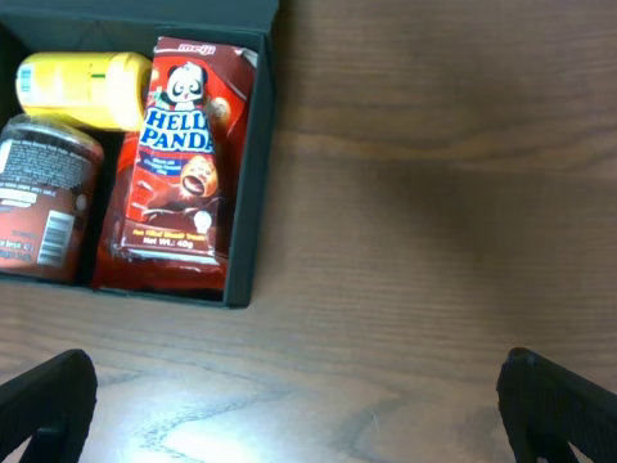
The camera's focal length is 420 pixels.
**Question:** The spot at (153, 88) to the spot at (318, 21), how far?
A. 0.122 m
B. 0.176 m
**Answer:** B

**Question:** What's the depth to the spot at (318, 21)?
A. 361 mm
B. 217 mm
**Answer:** A

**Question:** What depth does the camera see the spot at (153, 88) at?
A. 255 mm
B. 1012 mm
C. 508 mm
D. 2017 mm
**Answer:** A

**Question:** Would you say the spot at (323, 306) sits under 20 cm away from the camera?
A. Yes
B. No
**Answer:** B

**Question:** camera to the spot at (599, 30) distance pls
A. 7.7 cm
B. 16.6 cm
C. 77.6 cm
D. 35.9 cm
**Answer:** D

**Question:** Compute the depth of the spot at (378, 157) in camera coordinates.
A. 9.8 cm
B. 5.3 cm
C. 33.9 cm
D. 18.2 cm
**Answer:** C

